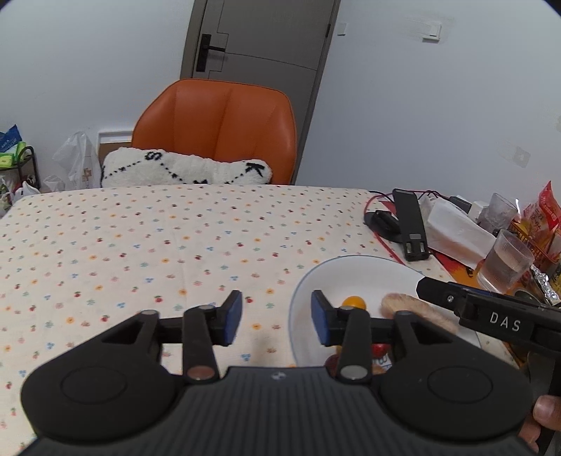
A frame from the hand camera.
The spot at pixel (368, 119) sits 116.9 centimetres from the camera.
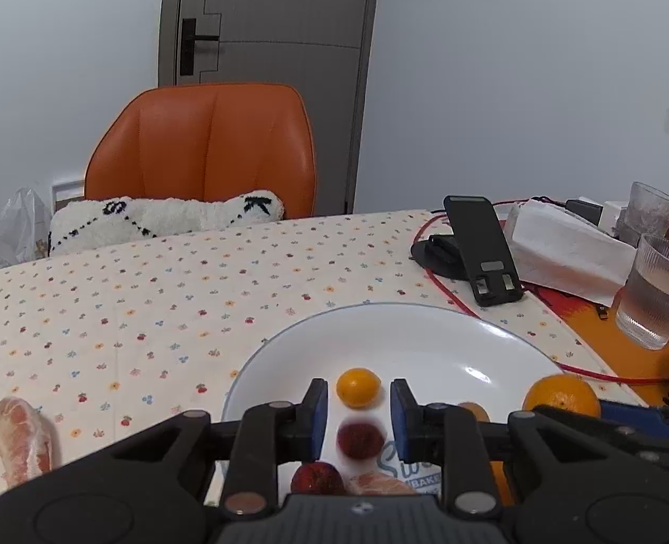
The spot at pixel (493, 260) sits 36.5 centimetres from the camera.
